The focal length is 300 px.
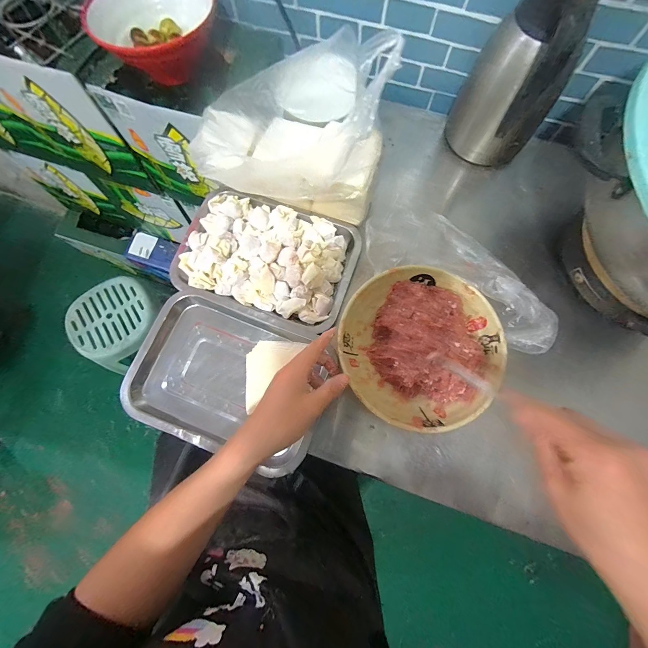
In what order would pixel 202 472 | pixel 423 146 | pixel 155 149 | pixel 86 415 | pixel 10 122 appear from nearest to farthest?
pixel 202 472
pixel 423 146
pixel 155 149
pixel 10 122
pixel 86 415

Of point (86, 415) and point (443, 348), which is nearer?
point (443, 348)

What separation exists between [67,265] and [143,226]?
643 millimetres

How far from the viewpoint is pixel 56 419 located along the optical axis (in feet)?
3.932

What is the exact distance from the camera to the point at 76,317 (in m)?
0.946

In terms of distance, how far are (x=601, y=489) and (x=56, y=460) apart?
5.367ft

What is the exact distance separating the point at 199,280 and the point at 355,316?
0.225 m

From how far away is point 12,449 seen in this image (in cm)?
116.7

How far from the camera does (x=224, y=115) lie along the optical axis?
14.91 inches

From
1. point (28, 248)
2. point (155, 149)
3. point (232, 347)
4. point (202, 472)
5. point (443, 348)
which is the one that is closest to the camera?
point (202, 472)

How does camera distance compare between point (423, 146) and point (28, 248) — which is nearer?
point (423, 146)

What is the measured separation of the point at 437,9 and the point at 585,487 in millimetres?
586

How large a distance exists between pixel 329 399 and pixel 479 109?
0.467 meters

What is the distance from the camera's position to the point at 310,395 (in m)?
0.295

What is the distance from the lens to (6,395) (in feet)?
3.997

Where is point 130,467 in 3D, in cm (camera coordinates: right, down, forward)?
(-74.0, 54.8, 113.1)

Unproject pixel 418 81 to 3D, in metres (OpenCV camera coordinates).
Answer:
(0.161, -0.413, 0.501)

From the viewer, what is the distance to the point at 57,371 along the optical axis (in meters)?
1.296

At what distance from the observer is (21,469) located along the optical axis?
1.146m

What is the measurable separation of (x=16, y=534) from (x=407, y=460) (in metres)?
1.525

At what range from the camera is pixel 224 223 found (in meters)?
0.434

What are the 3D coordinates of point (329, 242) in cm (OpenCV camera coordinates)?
(0.7, -11.8, 43.1)

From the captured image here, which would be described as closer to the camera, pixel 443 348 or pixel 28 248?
pixel 443 348
